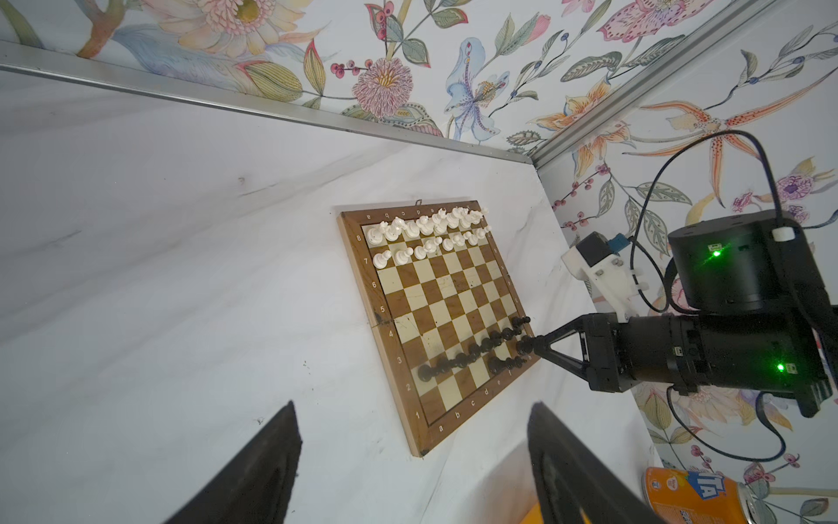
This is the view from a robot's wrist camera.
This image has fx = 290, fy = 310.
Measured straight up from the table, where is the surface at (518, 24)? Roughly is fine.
Its height is 17 centimeters.
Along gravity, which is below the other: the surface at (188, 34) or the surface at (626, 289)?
The surface at (188, 34) is lower.
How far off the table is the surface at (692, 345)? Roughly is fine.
Its height is 20 centimeters.
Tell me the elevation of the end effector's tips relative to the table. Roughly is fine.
The tips are 19 centimeters up.
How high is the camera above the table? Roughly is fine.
The camera is at 28 centimeters.
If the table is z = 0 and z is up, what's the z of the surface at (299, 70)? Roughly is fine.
Its height is 2 centimeters.
